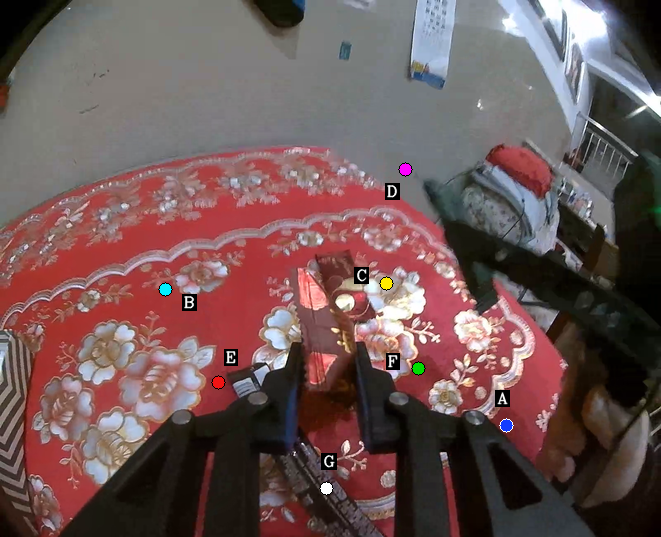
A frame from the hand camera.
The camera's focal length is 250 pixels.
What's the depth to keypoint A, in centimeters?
~14 cm

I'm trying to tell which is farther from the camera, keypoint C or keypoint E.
keypoint C

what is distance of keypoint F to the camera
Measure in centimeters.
~17 cm

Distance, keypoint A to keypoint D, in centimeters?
~82 cm

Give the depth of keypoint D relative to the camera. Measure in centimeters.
~77 cm

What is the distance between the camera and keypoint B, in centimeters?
~18 cm

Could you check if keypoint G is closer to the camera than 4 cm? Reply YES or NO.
NO

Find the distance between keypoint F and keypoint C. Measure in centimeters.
~9 cm

